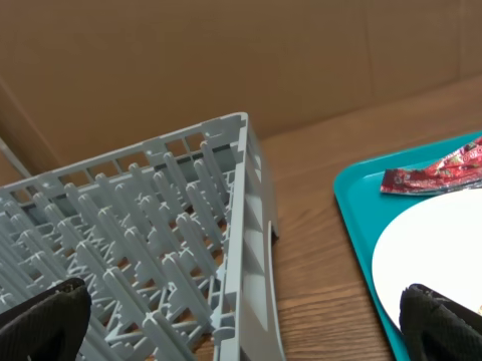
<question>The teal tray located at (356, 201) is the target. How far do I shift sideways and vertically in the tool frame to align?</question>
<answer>Move 12.7 cm to the right and 11.4 cm down.</answer>
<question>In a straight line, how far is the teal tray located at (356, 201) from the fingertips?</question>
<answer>About 30.9 cm straight-line.</answer>
